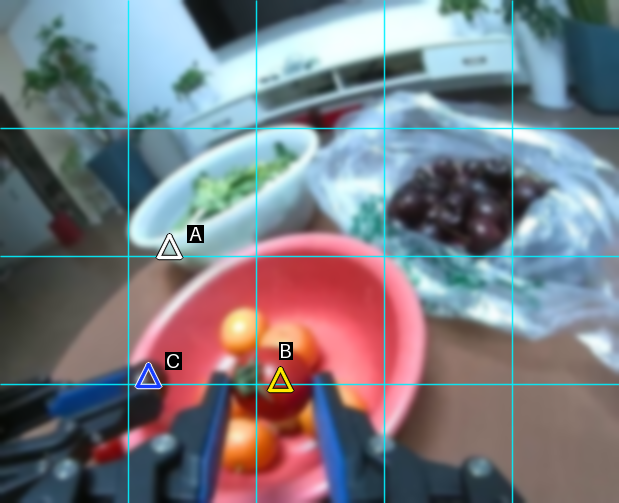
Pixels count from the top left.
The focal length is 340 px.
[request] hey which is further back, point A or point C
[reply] point A
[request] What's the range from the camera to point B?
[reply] roughly 10.5 cm
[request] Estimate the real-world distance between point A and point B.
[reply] roughly 22.3 cm
